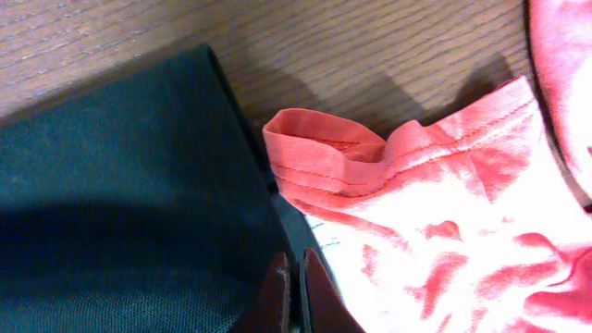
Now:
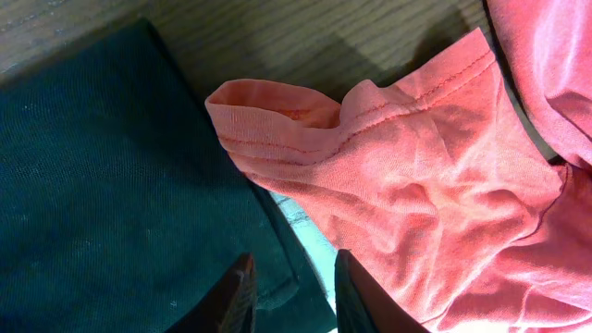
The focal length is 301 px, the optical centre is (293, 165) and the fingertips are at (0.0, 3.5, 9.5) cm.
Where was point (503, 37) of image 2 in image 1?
[547, 85]
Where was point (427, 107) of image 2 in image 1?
[467, 149]
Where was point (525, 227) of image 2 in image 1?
[557, 273]
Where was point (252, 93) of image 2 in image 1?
[302, 122]
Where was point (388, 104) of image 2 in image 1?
[433, 145]
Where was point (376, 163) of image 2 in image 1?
[417, 201]
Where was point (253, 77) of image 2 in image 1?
[304, 107]
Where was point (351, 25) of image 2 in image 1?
[399, 65]
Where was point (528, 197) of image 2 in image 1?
[561, 243]
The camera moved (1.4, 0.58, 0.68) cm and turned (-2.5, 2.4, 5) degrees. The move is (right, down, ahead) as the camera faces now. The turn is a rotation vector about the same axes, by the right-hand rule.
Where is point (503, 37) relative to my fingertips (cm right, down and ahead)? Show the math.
Match in image 1: (547, 85)
Lens distortion: small
Corrected for the turn = (547, 85) rotated by (2.5, -2.4, -5) degrees = (521, 53)
Parallax in x = 521 − 503 = 18 px
Pixels from centre = 521 − 293 = 228 px
Depth = (focal length × move right − pixels from centre × move ahead) ÷ parallax = (301 × 1.4 − 228 × 0.68) ÷ 18 = (421.4 − 155.04) ÷ 18 = 266.36 ÷ 18 = 14.8 cm
Right of the camera ≈ 10.5 cm
Down from the camera ≈ -6.4 cm
From the fingertips = (right, down, depth) − fingertips = (10.5, -6.4, 14.8) − (0.0, 3.5, 9.5) = (10.5, -9.9, 5.3) cm
Between the fingers? no
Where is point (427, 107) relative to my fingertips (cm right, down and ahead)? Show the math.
Match in image 1: (467, 149)
Lens distortion: small
Corrected for the turn = (467, 149) rotated by (2.5, -2.4, -5) degrees = (449, 122)
Parallax in x = 449 − 427 = 22 px
Pixels from centre = 449 − 293 = 156 px
Depth = (focal length × move right − pixels from centre × move ahead) ÷ parallax = (301 × 1.4 − 156 × 0.68) ÷ 22 = (421.4 − 106.08) ÷ 22 = 315.32 ÷ 22 = 14.3 cm
Right of the camera = (x − centre x) × depth ÷ focal length = (427 − 293) × 14.3 ÷ 301 = 6.4 cm
Down from the camera = (y − centre y) × depth ÷ focal length = (107 − 165) × 14.3 ÷ 301 = -2.8 cm
From the fingertips = (right, down, depth) − fingertips = (6.4, -2.8, 14.3) − (0.0, 3.5, 9.5) = (6.4, -6.3, 4.8) cm
Between the fingers? no
